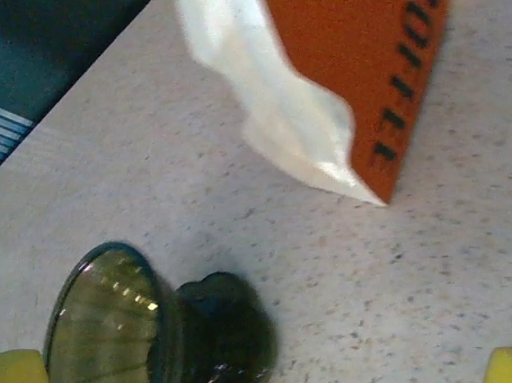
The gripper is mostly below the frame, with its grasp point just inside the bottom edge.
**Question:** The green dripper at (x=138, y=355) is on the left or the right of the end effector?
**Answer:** left

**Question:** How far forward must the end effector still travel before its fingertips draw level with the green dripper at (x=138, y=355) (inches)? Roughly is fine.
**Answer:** ~5 inches

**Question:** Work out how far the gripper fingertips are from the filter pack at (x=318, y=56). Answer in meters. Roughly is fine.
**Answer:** ~0.12 meters

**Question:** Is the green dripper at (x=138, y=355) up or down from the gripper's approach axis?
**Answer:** down

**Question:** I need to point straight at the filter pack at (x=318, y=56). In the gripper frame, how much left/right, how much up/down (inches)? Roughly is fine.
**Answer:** right: 1 inch; up: 2 inches

